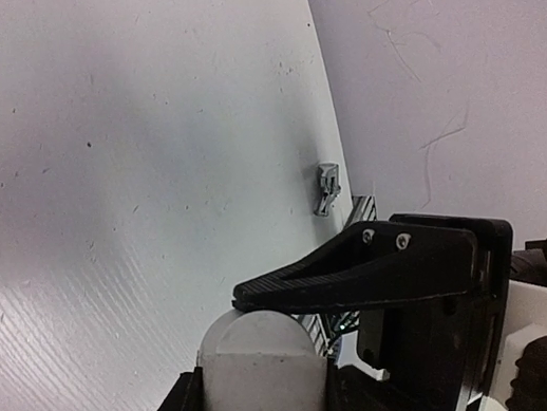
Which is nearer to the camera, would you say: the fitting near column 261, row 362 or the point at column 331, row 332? The fitting near column 261, row 362
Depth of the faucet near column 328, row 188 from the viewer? 512mm
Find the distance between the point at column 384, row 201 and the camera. 672mm
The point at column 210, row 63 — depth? 305mm
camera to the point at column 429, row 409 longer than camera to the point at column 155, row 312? No
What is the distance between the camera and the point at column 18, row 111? 158mm
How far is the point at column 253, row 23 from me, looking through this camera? 369mm
